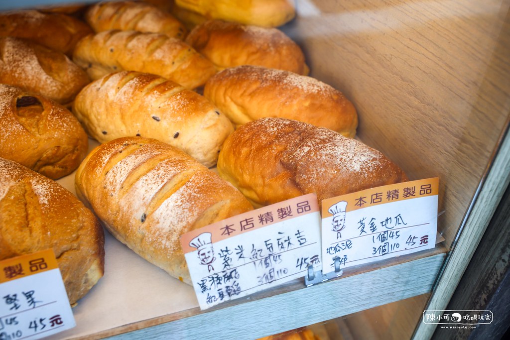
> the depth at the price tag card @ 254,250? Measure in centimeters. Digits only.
34.8
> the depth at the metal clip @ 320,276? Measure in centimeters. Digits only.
37.4
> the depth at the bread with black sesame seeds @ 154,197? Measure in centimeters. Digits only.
40.0
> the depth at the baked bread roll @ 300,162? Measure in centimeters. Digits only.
41.6
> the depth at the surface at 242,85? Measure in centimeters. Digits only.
54.5
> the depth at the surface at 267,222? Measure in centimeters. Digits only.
34.7
